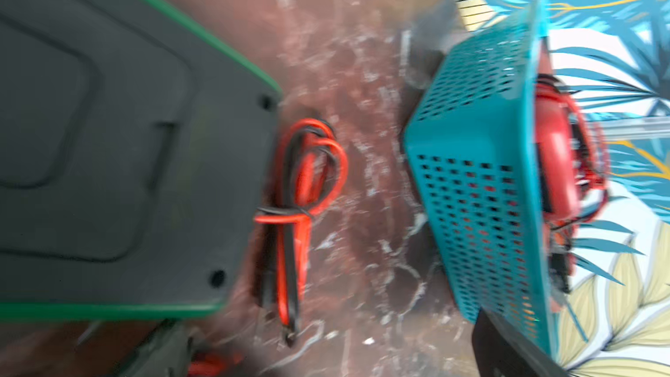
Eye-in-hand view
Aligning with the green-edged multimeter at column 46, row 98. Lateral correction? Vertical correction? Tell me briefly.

About 6.2 centimetres to the left and 6.9 centimetres up.

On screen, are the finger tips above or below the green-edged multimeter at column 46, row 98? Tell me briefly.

In the photo, the finger tips are below the green-edged multimeter at column 46, row 98.

